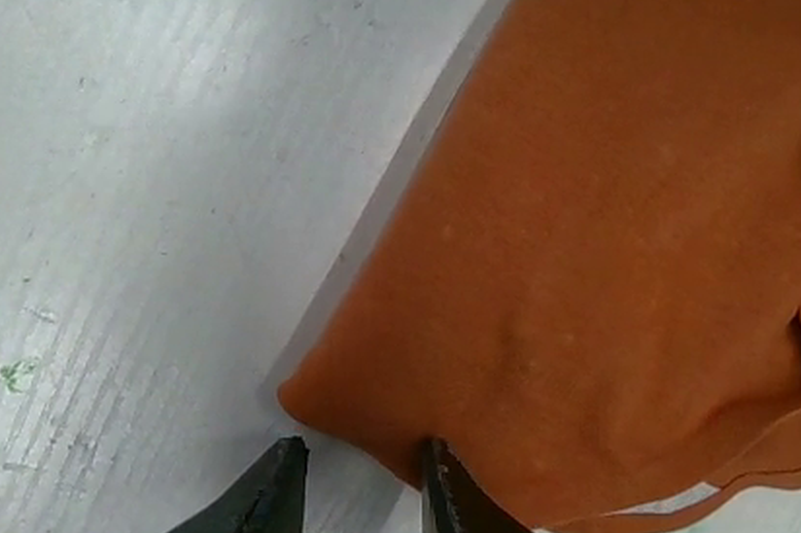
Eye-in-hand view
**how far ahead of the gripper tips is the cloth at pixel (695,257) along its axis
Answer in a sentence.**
Looking down the gripper's axis, the fingertips are behind the cloth at pixel (695,257) by 2.7 cm.

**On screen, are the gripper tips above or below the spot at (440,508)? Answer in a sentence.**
In the shot, the gripper tips are above the spot at (440,508).

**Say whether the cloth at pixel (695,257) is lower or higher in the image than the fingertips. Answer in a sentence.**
The cloth at pixel (695,257) is higher in the image.

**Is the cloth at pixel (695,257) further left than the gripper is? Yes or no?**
No

